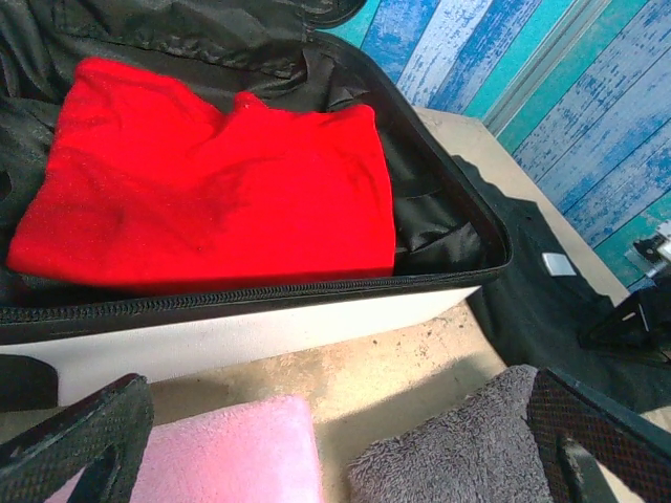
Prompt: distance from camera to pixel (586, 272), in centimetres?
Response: Around 58.4 cm.

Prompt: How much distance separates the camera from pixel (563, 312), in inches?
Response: Around 18.2 in.

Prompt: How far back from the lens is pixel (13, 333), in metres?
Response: Around 0.131 m.

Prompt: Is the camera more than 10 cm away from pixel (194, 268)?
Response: Yes.

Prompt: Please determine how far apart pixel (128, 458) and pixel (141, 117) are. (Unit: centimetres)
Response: Around 28.5 cm.

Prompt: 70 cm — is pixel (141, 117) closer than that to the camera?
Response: Yes.

